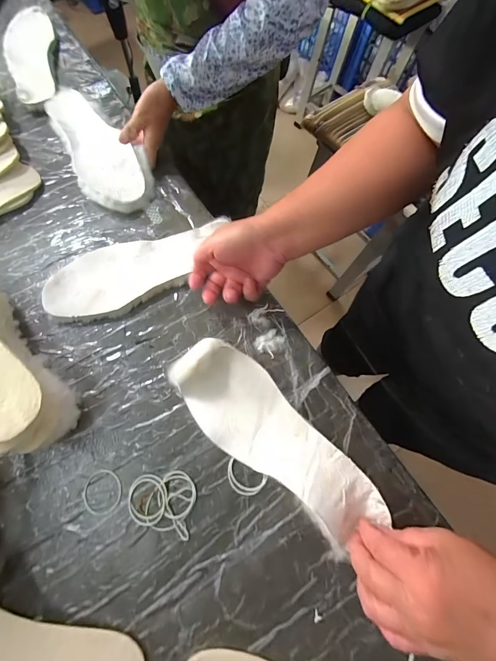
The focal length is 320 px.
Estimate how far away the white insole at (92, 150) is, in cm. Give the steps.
Endpoints: (71, 88), (129, 213)
Actual span ≈ 22.0 cm
Apparent span = √((129 - 71)² + (213 - 88)²) = 138 px
Depth = focal length × actual span / apparent span = 320 × 22.0 / 138 = 51.0 cm
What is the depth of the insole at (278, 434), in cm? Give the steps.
Endpoints: (206, 338), (388, 527)
Actual span ≈ 27.9 cm
Apparent span = √((388 - 206)² + (527 - 338)²) = 262 px
Depth = focal length × actual span / apparent span = 320 × 27.9 / 262 = 34.1 cm
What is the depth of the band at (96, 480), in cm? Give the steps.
Endpoints: (102, 469), (102, 517)
Actual span ≈ 5.2 cm
Apparent span = 517 - 469 = 48 px
Depth = focal length × actual span / apparent span = 320 × 5.2 / 48 = 34.7 cm
